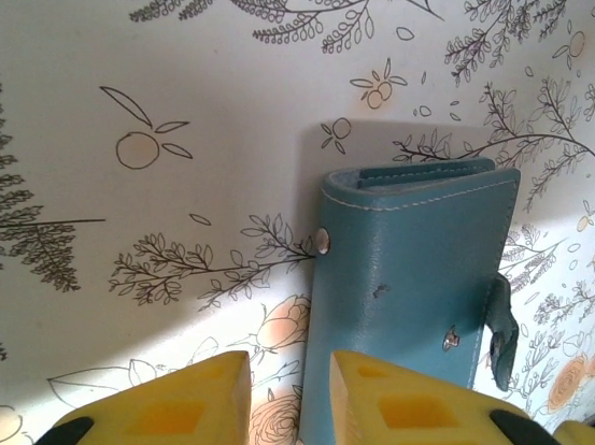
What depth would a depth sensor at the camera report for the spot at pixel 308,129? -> Looks like 4.2 inches.
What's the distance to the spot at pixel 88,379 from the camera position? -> Close to 3.8 inches.
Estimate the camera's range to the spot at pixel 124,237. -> Estimated at 3.5 inches.
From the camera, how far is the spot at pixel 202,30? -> 3.3 inches from the camera.
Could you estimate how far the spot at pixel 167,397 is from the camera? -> 2.8 inches from the camera.
